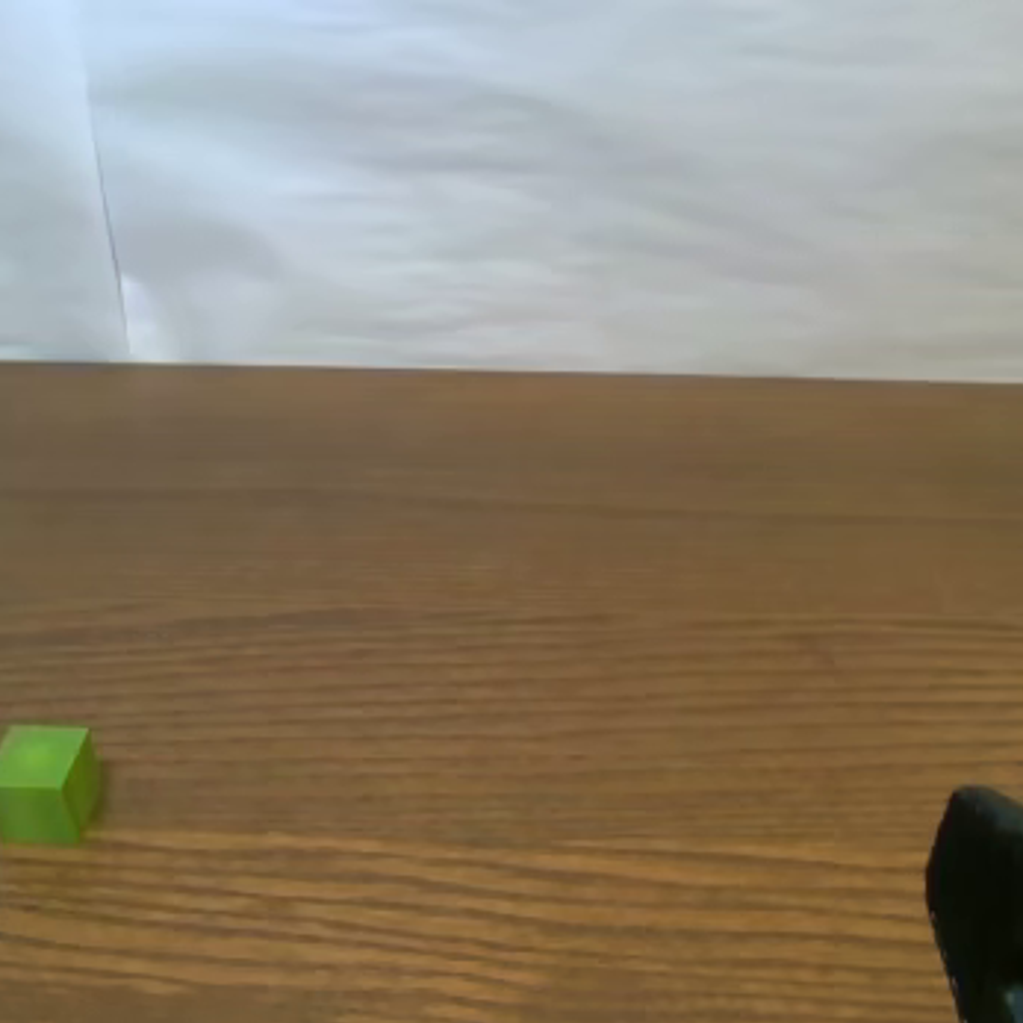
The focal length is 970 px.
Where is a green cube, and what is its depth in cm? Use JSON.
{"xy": [39, 785], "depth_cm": 30.2}
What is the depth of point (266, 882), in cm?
30.1
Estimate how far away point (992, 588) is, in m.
0.45
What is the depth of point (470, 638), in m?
0.41
